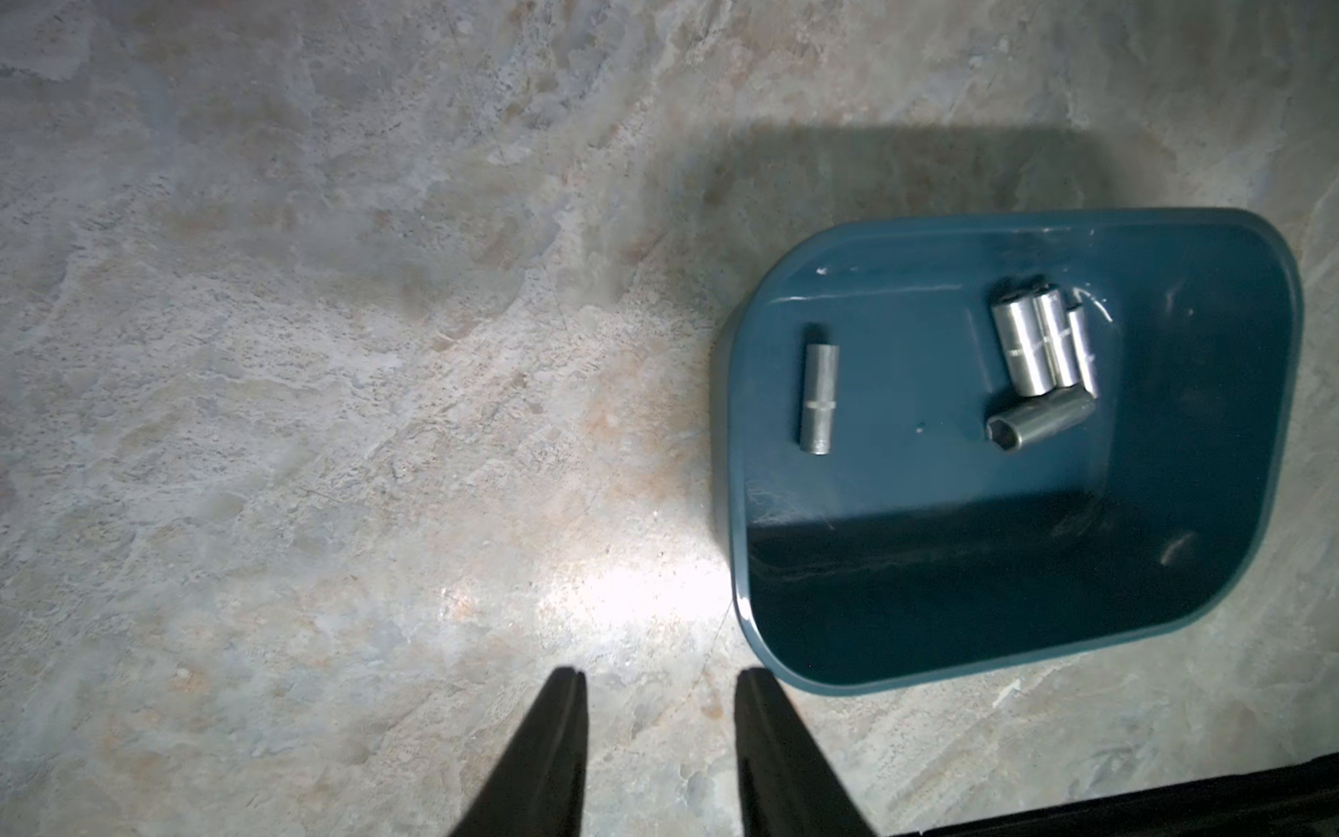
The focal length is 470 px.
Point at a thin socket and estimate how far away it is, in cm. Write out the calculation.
Pixel: (820, 356)
Edge pixels: (815, 454), (823, 344)
Apparent size = √((823 − 815)² + (454 − 344)²) = 110 px
Real size ≈ 4.8 cm
Depth = focal length × real size ÷ apparent size = 470 × 4.8 ÷ 110 = 20.5 cm
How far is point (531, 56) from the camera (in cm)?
18.8
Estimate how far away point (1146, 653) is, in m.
0.29
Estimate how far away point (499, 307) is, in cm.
20.0
